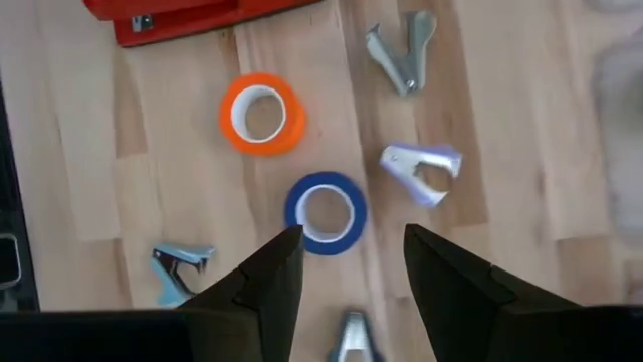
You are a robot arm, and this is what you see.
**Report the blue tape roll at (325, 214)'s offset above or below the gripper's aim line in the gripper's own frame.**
It's 6.1 centimetres down in the gripper's frame.

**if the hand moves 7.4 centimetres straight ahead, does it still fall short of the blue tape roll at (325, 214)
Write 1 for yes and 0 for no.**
1

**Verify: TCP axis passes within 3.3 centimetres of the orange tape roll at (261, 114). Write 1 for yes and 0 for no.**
0

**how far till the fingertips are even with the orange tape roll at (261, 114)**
Something like 17.4 centimetres.

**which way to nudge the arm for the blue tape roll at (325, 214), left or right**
Left, that's it.

